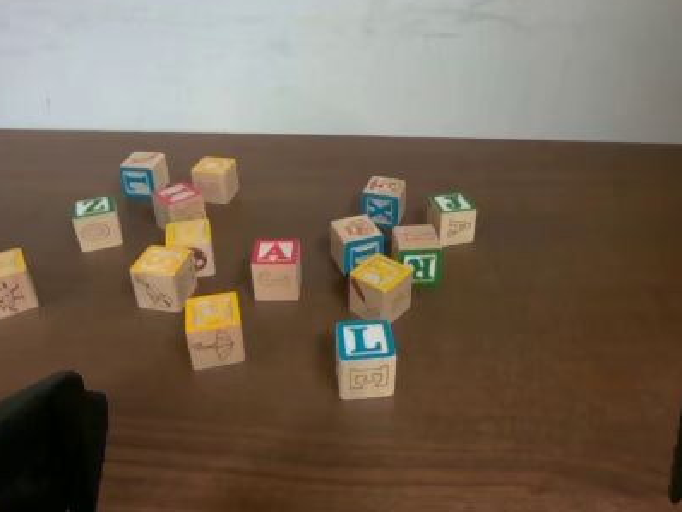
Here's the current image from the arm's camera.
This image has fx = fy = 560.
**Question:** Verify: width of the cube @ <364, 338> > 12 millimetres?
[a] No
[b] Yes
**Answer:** [b] Yes

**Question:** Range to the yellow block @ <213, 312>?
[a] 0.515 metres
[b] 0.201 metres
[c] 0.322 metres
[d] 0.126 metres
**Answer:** [c] 0.322 metres

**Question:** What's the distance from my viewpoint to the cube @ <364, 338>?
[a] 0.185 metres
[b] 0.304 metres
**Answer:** [b] 0.304 metres

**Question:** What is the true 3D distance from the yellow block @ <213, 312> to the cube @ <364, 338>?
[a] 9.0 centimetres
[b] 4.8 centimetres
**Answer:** [a] 9.0 centimetres

